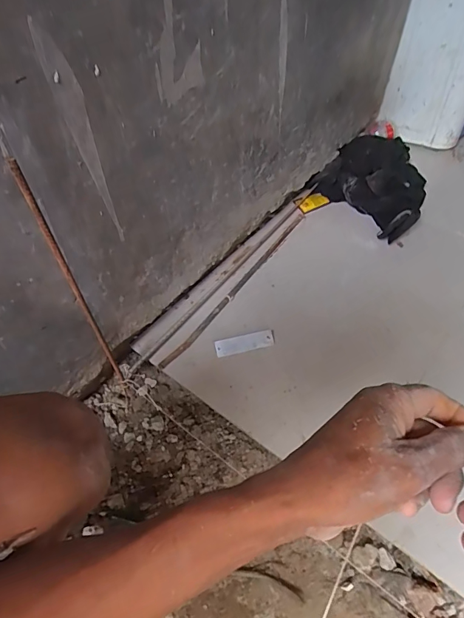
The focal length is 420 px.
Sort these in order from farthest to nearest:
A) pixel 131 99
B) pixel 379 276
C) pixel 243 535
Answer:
1. pixel 379 276
2. pixel 131 99
3. pixel 243 535

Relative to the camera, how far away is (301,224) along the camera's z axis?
885 mm

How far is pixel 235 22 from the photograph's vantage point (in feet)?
1.623

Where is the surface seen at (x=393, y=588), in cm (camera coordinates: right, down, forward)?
(20.9, 36.1, 54.1)

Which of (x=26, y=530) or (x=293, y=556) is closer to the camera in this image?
(x=26, y=530)

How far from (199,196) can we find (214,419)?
1.144ft

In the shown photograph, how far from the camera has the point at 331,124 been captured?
840 millimetres

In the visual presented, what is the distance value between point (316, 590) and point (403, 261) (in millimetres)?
572

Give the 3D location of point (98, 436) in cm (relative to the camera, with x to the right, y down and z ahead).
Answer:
(-10.1, 9.6, 31.6)

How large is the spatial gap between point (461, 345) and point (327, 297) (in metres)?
0.234

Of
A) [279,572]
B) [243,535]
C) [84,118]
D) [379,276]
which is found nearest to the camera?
[243,535]

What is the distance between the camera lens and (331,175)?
0.922 meters

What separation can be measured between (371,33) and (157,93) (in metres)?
0.537

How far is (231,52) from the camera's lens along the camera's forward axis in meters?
0.515

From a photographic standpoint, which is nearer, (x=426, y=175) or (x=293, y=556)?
(x=293, y=556)

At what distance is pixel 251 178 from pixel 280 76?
0.516ft

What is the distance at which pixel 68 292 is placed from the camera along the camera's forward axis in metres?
0.514

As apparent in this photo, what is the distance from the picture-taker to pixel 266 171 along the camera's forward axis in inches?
29.09

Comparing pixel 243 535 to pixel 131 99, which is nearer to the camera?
pixel 243 535

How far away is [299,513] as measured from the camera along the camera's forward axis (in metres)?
0.223

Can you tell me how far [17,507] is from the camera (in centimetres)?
26.0

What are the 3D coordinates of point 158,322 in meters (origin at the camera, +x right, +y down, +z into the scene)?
(-0.130, 0.023, 0.738)

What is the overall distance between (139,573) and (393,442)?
0.161 meters
